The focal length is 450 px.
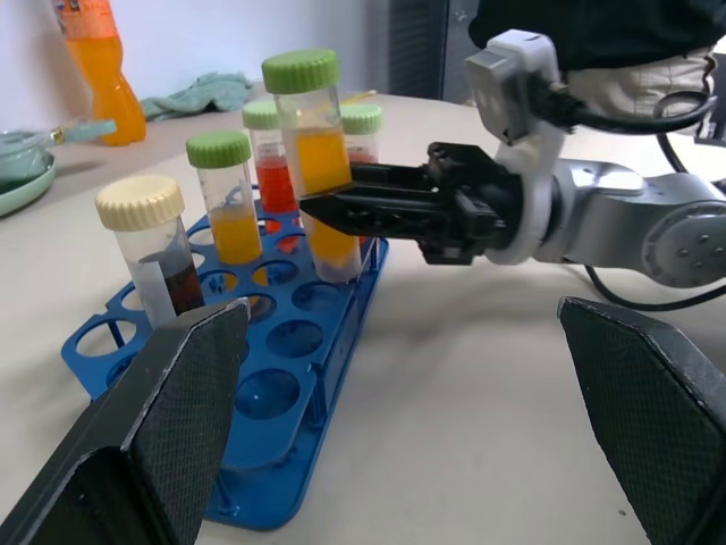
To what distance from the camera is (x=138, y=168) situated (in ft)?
1.801

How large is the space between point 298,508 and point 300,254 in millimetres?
147

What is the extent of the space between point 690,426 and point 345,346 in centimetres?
19.2

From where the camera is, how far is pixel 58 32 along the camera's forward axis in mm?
595

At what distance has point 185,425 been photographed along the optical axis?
6.8 cm

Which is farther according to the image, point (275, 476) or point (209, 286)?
point (209, 286)

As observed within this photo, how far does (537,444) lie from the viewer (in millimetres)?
214

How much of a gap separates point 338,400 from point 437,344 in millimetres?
71

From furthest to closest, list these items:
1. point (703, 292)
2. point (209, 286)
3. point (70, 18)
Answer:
point (70, 18), point (703, 292), point (209, 286)

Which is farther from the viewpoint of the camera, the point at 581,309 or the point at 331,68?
the point at 331,68

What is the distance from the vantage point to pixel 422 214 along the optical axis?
0.725 feet

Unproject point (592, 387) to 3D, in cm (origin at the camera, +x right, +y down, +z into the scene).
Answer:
(4.5, 2.2, 8.8)

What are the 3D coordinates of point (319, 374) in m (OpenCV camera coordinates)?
(-0.020, 0.044, 0.202)

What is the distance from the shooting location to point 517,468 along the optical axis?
0.204m

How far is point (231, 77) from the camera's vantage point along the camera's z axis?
0.799 m

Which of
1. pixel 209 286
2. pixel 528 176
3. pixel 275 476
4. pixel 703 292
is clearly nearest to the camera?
pixel 275 476

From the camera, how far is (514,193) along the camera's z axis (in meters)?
0.230

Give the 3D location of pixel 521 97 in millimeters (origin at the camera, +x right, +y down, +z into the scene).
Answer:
(72, -81, 202)

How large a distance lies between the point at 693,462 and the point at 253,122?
291 millimetres

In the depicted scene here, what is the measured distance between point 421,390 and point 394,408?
0.063ft

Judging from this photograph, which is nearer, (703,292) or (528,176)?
(528,176)

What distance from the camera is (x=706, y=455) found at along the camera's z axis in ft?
0.197

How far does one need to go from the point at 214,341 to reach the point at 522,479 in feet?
0.564
